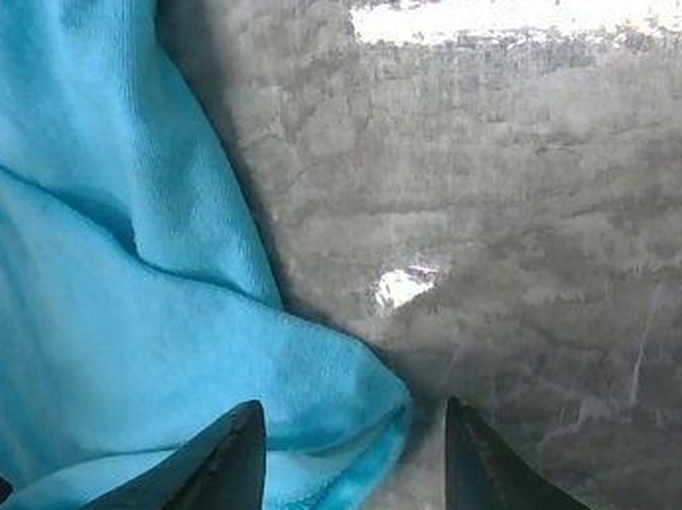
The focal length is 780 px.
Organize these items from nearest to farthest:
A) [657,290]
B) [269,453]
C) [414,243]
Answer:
[657,290] → [414,243] → [269,453]

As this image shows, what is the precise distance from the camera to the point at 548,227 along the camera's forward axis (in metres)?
0.124

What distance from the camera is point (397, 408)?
5.95 inches

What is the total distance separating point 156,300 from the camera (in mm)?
172

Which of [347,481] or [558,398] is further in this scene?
[347,481]

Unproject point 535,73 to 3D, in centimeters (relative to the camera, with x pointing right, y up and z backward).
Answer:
(2.9, 2.7, -11.8)

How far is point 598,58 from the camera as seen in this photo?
112 millimetres

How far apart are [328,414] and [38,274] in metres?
0.095

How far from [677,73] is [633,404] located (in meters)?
0.052

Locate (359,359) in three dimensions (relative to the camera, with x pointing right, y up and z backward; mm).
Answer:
(4, -21, -154)

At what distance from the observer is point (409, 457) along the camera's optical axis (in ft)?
0.519

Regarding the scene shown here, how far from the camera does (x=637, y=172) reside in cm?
11.3

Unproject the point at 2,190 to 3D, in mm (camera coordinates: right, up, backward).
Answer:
(-83, 16, -197)

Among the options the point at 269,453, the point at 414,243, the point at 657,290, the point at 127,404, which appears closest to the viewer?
the point at 657,290

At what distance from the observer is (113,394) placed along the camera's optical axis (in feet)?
0.662

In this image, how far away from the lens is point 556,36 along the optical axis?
11.4 centimetres

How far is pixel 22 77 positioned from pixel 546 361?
12.3 cm

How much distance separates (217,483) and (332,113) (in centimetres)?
7.1

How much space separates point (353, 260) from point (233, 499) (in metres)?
0.054

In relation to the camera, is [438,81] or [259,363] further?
[259,363]

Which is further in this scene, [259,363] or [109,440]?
[109,440]

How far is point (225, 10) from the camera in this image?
0.153 meters
